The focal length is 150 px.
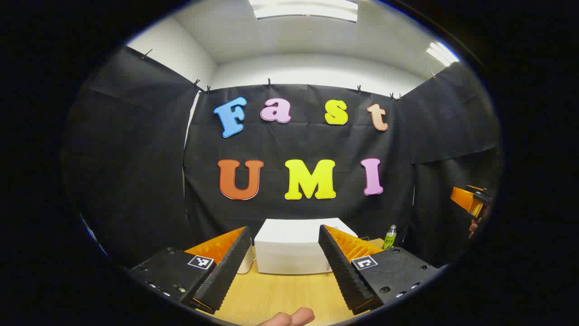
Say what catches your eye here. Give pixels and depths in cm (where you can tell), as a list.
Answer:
- bottle [390,237]: 53.3 cm
- white microwave [289,253]: 45.1 cm
- wooden table [280,294]

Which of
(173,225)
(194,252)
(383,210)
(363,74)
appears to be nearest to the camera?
(194,252)

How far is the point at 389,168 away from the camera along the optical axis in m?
0.946

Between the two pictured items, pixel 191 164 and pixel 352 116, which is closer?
pixel 191 164

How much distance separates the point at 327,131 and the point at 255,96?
65.9 cm

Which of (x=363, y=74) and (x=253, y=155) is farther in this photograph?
(x=363, y=74)

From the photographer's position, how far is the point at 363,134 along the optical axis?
99.1cm

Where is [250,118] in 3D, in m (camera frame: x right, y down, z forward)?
(-0.283, -0.394, 1.012)

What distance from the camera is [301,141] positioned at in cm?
100.0

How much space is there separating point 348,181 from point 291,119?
655mm

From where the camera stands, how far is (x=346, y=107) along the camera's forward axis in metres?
1.040

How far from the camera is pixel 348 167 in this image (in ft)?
3.186

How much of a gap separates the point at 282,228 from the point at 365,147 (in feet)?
2.858

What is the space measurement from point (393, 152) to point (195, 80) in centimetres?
192.9

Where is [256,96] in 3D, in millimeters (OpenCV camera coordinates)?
(-261, -637, 1047)

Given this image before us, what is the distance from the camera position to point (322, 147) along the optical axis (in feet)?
3.264

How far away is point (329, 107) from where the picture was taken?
103.8 centimetres

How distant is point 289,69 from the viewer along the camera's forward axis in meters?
1.487
